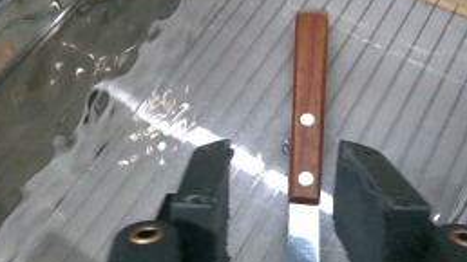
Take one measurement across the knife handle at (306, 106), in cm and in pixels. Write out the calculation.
Physical size ~ 1.3 cm
Edges: (293, 106), (322, 108)
Size in the image = sqrt((322 - 293)**2 + (108 - 106)**2) = 29 px
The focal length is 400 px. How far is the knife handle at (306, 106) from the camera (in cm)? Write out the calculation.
Depth = focal length * physical size / size in the image = 400 * 1.3 / 29 = 17.9 cm
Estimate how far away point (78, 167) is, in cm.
17.6
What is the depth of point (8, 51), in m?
0.133
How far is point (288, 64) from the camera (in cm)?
20.1
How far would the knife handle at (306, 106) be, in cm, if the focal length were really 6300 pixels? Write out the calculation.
Depth = focal length * physical size / size in the image = 6300 * 1.3 / 29 = 282.4 cm
